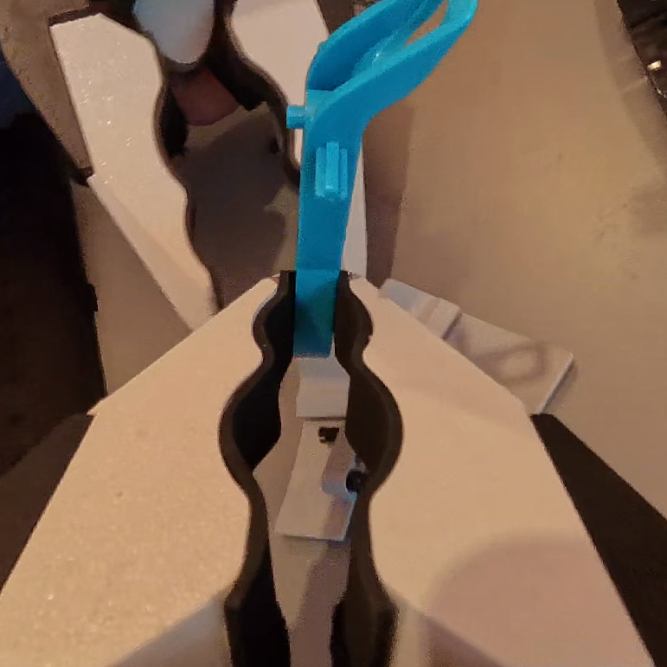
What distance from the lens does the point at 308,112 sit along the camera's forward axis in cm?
10.5

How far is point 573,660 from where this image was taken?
6.5 centimetres

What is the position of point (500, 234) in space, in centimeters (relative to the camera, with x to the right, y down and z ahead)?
(5.2, -3.1, 22.1)

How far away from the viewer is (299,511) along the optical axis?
20.7 cm

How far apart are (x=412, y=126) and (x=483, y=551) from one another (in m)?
0.216

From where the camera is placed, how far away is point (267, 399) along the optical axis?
104 mm

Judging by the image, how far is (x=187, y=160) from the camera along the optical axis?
1.098ft

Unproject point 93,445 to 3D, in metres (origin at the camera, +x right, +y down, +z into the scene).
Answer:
(-0.031, 0.014, 0.088)

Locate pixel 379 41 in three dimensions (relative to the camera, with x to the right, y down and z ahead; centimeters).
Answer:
(0.6, -3.9, 9.4)

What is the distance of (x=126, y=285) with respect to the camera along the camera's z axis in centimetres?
30.9

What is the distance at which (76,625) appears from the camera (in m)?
0.066

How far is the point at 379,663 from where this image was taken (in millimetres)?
75

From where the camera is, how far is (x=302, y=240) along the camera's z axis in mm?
122
